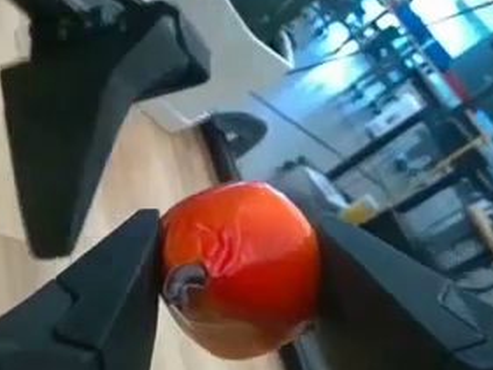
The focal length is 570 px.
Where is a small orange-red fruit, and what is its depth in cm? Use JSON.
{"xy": [241, 265], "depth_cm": 8.7}
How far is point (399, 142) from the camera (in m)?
3.545
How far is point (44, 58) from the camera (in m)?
0.184
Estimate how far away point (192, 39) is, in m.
0.205
